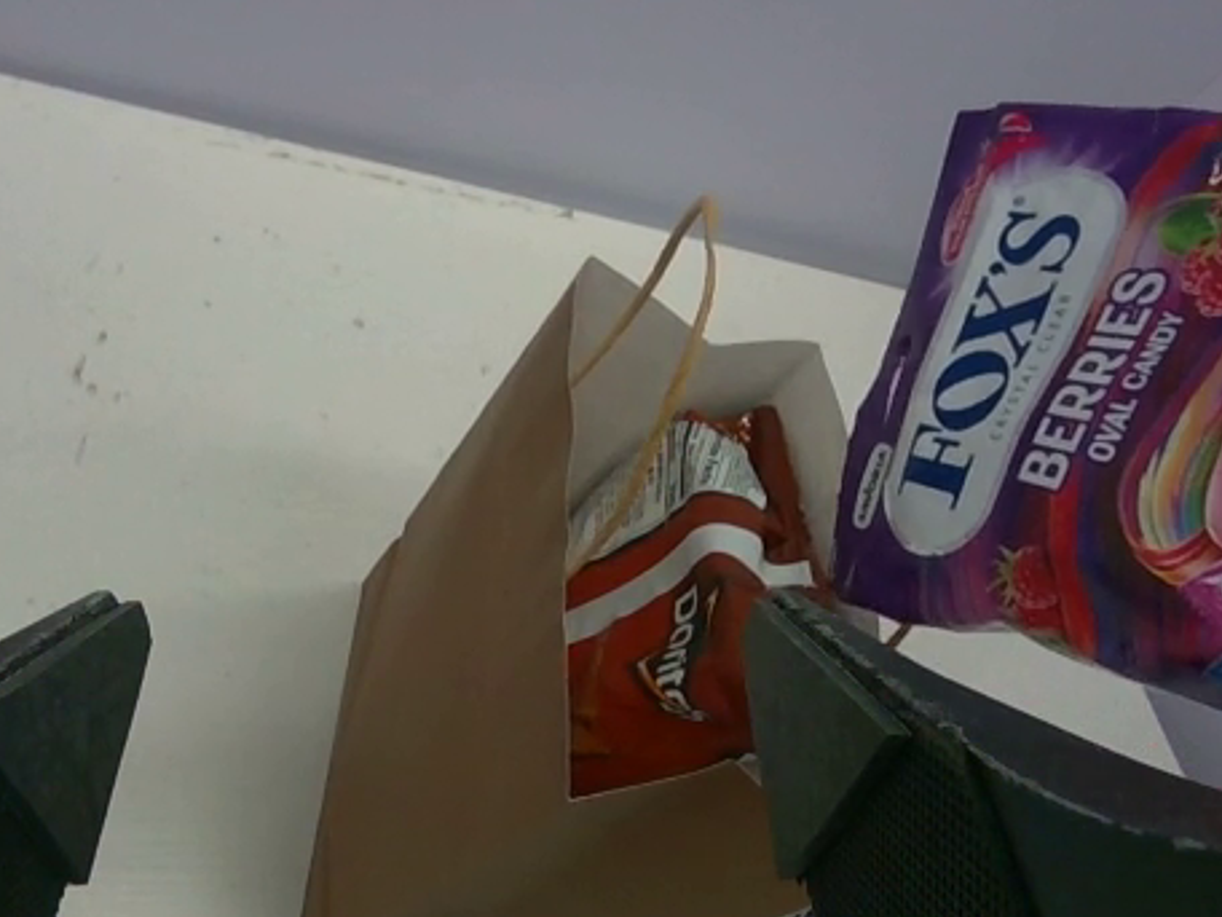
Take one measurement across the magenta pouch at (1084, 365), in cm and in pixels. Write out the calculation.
Real size ≈ 12.5 cm
Opposite edges: (1073, 654), (1094, 107)
Size in the image = sqrt((1094 - 1073)^2 + (654 - 107)^2) = 547 px
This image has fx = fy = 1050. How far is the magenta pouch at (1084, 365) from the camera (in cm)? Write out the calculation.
Depth = focal length * real size / size in the image = 1050 * 12.5 / 547 = 24.0 cm
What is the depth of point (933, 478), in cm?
25.8
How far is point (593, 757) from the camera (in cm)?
37.1
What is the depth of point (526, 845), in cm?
30.0
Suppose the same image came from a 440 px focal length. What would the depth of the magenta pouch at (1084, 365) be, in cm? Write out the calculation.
Depth = focal length * real size / size in the image = 440 * 12.5 / 547 = 10.1 cm
